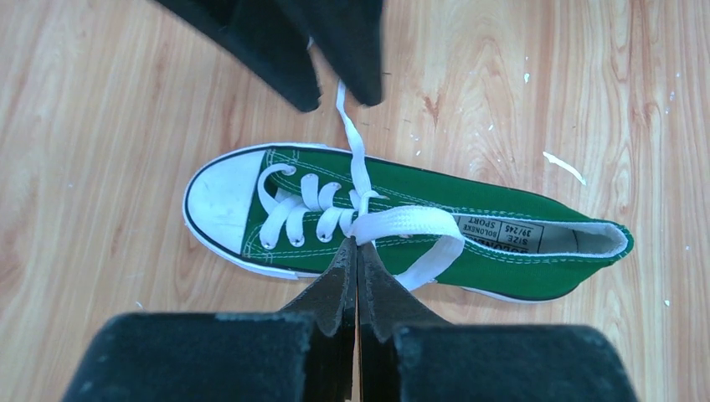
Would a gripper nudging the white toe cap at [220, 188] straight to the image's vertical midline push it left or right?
Right
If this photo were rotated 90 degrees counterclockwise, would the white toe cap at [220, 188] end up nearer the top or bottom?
Bottom
